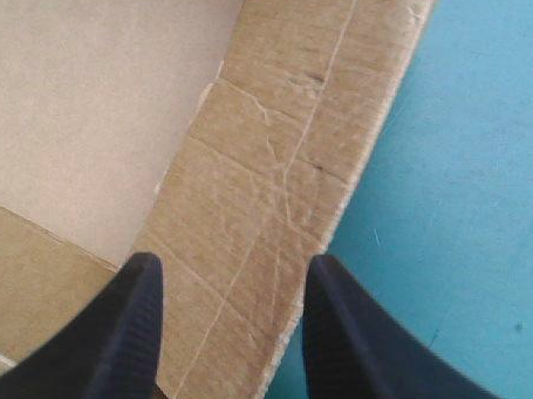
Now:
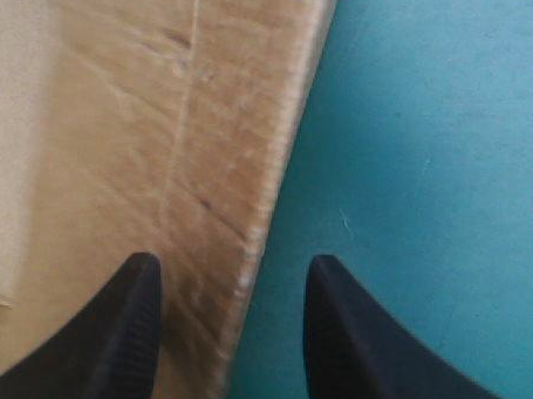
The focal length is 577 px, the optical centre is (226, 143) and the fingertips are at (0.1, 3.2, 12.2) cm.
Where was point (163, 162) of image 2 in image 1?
[290, 147]
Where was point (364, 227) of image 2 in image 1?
[390, 242]
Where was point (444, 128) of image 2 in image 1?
[454, 179]
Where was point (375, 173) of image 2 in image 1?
[403, 205]
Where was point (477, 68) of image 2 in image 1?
[481, 141]
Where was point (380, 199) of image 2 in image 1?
[403, 223]
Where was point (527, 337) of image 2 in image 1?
[498, 335]
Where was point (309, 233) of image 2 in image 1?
[350, 239]
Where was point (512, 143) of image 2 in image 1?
[500, 195]
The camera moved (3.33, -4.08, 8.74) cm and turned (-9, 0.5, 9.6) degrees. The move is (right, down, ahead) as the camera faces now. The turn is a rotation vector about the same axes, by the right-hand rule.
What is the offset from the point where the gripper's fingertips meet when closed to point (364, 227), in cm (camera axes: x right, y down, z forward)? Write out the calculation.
In image 1: (390, 242)
Lens distortion: small
Corrected for the turn = (390, 242) rotated by (9, -0.5, -9.6) degrees = (389, 123)
Disparity in y = 123 − 227 = -104 px
Pixels from centre = 123 − 143 = -20 px
Depth = (focal length × move down − pixels from centre × move ahead) ÷ disparity = (577 × (-4.08) − (-20) × 8.74) ÷ (-104) = (-2354.16 − (-174.8)) ÷ (-104) = -2179.36 ÷ (-104) = 21.0 cm
Right of the camera = (x − centre x) × depth ÷ focal length = (364 − 226) × 21.0 ÷ 577 = 5.0 cm
Down from the camera = (y − centre y) × depth ÷ focal length = (227 − 143) × 21.0 ÷ 577 = 3.1 cm
Offset = (right, down, depth) − fingertips = (5.0, 3.1, 21.0) − (0.1, 3.2, 12.2) = (4.9, -0.1, 8.8) cm
Between the fingers? no
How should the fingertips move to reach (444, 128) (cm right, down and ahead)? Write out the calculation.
In image 1: (454, 179)
Lens distortion: small
Corrected for the turn = (454, 179) rotated by (9, -0.5, -9.6) degrees = (445, 50)
Disparity in y = 50 − 128 = -78 px
Pixels from centre = 50 − 143 = -93 px
Depth = (focal length × move down − pixels from centre × move ahead) ÷ disparity = (577 × (-4.08) − (-93) × 8.74) ÷ (-78) = (-2354.16 − (-812.82)) ÷ (-78) = -1541.34 ÷ (-78) = 19.8 cm
Right of the camera = (x − centre x) × depth ÷ focal length = (444 − 226) × 19.8 ÷ 577 = 7.5 cm
Down from the camera = (y − centre y) × depth ÷ focal length = (128 − 143) × 19.8 ÷ 577 = -0.5 cm
Offset = (right, down, depth) − fingertips = (7.5, -0.5, 19.8) − (0.1, 3.2, 12.2) = (7.4, -3.7, 7.6) cm
Between the fingers? no
